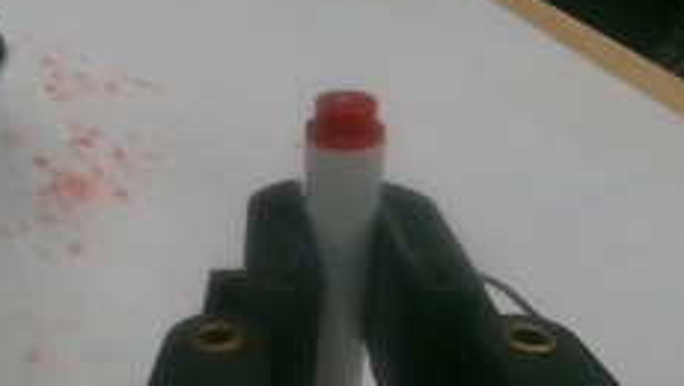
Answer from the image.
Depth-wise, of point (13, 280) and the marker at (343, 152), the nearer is the marker at (343, 152).
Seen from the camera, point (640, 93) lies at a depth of forty centimetres.
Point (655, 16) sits one hundred sixty-six centimetres from the camera.
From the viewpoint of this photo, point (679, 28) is one hundred seventy-seven centimetres away.
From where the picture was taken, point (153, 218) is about twenty-three centimetres away.
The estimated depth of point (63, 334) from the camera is nineteen centimetres.
